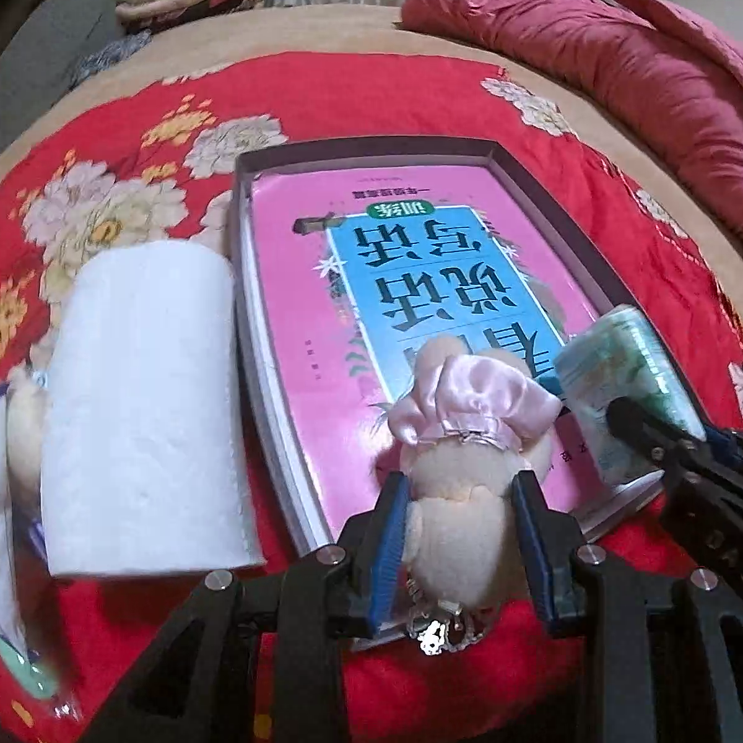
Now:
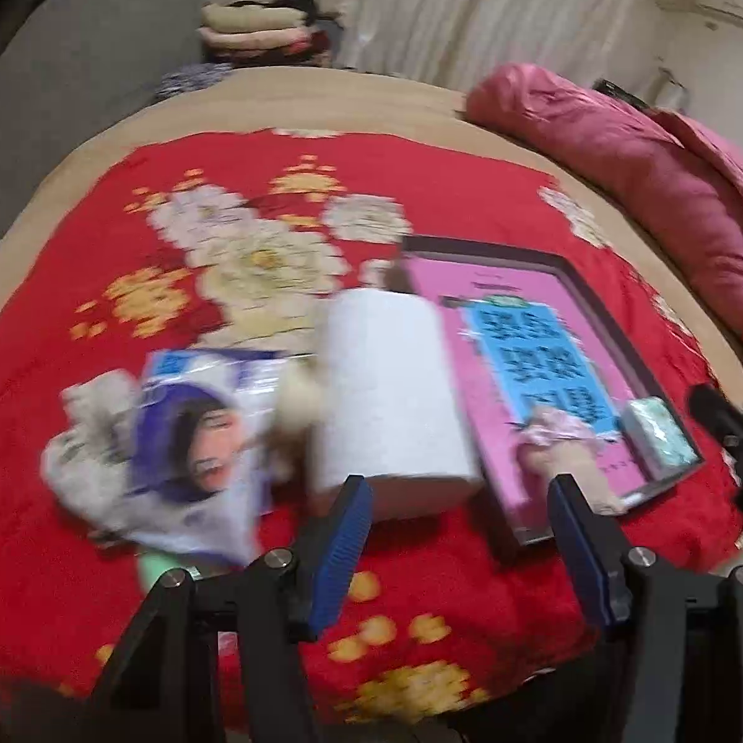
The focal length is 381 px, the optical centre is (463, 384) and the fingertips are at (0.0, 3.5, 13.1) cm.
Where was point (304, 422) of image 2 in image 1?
[32, 475]
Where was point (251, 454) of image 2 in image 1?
[2, 525]
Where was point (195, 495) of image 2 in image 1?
out of view
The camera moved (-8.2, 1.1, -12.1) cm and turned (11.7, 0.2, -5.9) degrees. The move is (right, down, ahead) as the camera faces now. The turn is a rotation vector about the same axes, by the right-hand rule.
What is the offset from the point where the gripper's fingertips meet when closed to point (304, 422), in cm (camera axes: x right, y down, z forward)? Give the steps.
Same point in image 1: (32, 475)
Lens distortion: too large to triangulate
Depth ≈ 18.1 cm
Right of the camera ≈ -8.0 cm
Down from the camera ≈ 2.0 cm
Offset = (right, down, depth) - fingertips = (-8.0, 2.0, 18.1) - (0.0, 3.5, 13.1) = (-8.0, -1.5, 5.0) cm
If I closed now, would that point be between the fingertips? no
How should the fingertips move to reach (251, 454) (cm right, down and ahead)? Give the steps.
Same point in image 1: (2, 525)
Lens distortion: too large to triangulate
Depth ≈ 15.4 cm
Right of the camera ≈ -9.8 cm
Down from the camera ≈ 3.3 cm
Offset = (right, down, depth) - fingertips = (-9.8, 3.3, 15.4) - (0.0, 3.5, 13.1) = (-9.8, -0.2, 2.3) cm
If I closed now, would that point be between the fingertips? no
